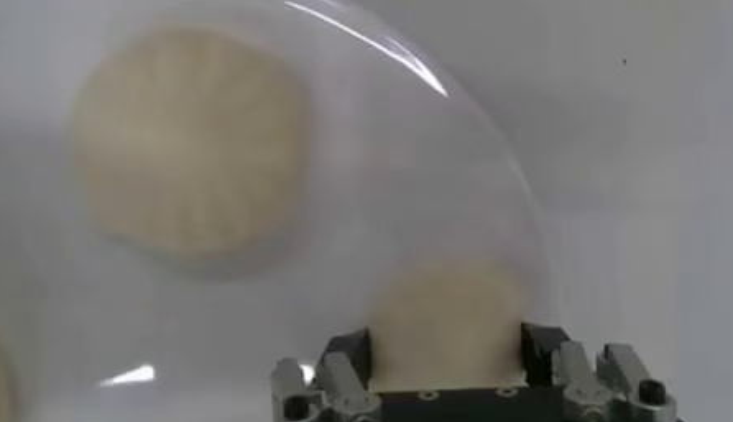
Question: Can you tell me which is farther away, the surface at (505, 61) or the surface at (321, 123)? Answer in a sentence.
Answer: The surface at (505, 61) is further away.

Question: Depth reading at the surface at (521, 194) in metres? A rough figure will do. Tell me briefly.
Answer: Maybe 0.27 m.

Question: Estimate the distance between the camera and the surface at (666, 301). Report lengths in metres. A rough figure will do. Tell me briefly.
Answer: About 0.30 m.

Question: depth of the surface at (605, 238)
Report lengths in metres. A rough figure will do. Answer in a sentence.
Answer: Its depth is about 0.29 m.

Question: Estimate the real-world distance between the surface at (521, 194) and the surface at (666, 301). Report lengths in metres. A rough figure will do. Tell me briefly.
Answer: Roughly 0.12 m in a straight line.

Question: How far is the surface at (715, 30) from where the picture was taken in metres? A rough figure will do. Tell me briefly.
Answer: Roughly 0.32 m from the viewpoint.

